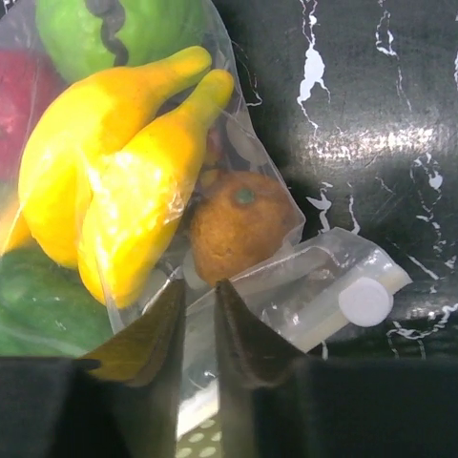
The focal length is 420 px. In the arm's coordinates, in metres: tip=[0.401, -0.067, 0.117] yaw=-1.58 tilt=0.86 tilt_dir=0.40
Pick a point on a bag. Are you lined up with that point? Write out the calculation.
Bag: at (117, 190)
Going straight down, the gripper lands at: (271, 248)
Offset right in the picture ~ -0.032 m
Offset up in the picture ~ 0.034 m
Picture right, in the arm's axes = (cos(yaw), sin(yaw)) = (cos(-1.58), sin(-1.58)) = (-0.009, -1.000)
Picture up, in the arm's axes = (-sin(yaw), cos(yaw)) = (1.000, -0.009)
Move = offset right * picture right + offset up * picture up = -0.032 * (-0.009, -1.000) + 0.034 * (1.000, -0.009) = (0.034, 0.032) m
Target = tip + move = (0.401, -0.067) + (0.034, 0.032) = (0.435, -0.035) m
Distance to move = sqrt(0.034**2 + 0.032**2) = 0.047 m
Lined up (within 0.02 m)? 0.047 >= 0.02, so no
